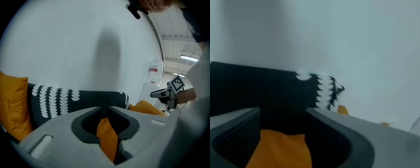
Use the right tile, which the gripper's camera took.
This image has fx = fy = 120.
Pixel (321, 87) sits 367 mm from the camera.
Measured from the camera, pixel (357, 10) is 297 mm away.
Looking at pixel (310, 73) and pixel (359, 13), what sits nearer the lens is pixel (359, 13).
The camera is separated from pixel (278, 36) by 326 mm.
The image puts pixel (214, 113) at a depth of 370 mm.
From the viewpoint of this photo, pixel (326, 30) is 326 mm away.
